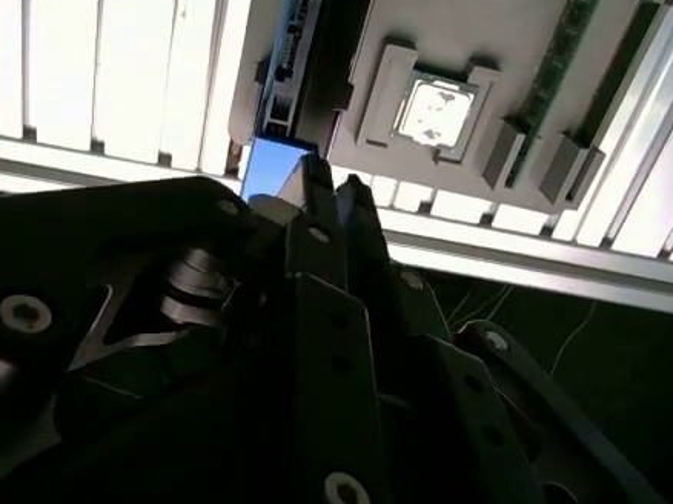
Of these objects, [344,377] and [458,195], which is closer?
[344,377]

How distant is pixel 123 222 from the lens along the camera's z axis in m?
0.09

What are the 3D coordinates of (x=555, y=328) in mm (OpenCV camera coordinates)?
(519, 182, 1503)

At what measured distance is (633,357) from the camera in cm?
154.9

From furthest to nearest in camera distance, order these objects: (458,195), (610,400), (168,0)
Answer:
(610,400), (458,195), (168,0)

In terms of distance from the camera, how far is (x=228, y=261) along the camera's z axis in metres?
0.11

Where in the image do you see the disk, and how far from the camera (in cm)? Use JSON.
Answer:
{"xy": [295, 34], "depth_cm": 17.4}

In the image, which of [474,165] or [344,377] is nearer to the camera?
[344,377]

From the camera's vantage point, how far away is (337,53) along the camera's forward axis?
176 millimetres

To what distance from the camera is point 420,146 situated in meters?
0.34

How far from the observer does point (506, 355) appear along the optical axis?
0.12 metres

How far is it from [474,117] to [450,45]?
0.04 m

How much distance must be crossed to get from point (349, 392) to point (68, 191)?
0.06 m

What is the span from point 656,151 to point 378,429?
354mm

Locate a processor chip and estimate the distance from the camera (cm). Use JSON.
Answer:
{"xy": [430, 109], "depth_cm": 32.6}

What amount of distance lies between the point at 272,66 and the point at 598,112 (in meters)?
0.22

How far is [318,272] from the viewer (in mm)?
105

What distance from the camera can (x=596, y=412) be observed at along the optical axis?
5.355ft

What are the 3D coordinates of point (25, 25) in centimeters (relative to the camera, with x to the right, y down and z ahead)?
(-16.6, -12.1, 30.8)
